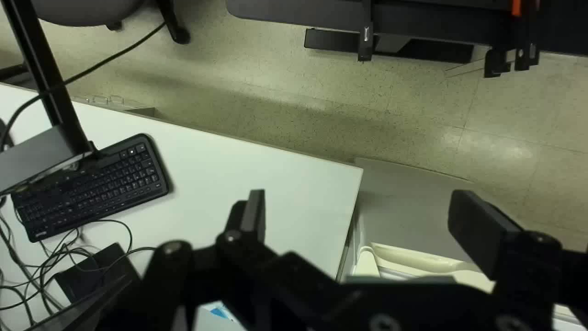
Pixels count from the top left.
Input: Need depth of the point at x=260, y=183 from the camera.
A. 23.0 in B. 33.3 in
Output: B.
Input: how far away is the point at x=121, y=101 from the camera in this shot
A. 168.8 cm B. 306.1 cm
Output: A.
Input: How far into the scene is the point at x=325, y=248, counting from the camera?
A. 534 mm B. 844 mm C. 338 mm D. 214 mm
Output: B.
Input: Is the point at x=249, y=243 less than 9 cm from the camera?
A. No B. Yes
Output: A.
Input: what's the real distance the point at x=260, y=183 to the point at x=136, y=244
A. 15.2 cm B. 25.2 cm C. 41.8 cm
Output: C.
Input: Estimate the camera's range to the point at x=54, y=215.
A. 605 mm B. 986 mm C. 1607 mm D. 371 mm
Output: B.
